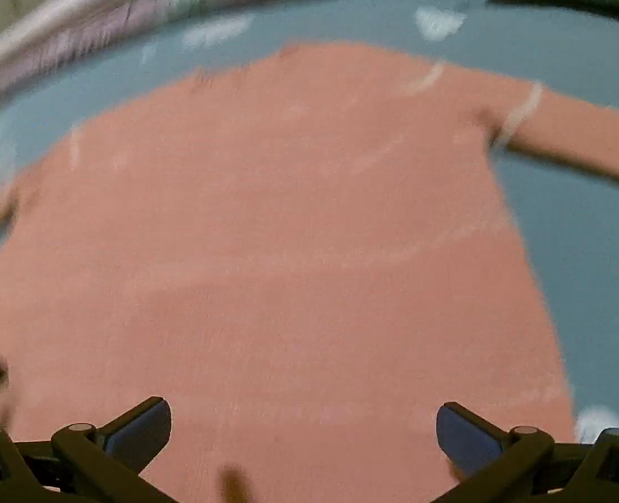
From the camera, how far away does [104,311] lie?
0.245m

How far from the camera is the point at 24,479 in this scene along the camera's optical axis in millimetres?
54

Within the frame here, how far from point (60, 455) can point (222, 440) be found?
0.374 feet

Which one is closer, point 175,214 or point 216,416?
point 216,416

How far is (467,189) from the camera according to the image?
24.7cm

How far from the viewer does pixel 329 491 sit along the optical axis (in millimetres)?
151

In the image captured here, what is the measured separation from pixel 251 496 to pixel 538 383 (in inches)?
5.43

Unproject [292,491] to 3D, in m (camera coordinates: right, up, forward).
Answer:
(-0.007, -0.099, 0.154)

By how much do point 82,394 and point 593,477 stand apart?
240mm

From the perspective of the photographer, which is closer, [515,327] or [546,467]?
[546,467]

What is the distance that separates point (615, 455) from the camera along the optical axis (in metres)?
0.065

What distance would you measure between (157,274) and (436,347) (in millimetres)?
176

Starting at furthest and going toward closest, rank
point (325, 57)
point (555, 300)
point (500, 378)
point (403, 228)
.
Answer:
point (325, 57) > point (403, 228) > point (555, 300) > point (500, 378)

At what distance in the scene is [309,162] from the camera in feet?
0.995

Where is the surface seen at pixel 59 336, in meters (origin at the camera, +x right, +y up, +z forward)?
(-0.167, -0.052, 0.239)

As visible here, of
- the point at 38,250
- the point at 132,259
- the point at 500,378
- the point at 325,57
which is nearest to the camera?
the point at 500,378

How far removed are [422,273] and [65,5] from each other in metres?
1.056

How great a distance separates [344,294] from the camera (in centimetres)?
21.7

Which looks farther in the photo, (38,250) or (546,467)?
(38,250)

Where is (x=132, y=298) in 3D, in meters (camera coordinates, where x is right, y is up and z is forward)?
(-0.112, -0.028, 0.248)

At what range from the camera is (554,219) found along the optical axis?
0.772 ft

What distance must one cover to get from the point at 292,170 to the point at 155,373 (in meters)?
0.172

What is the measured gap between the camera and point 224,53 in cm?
55.4
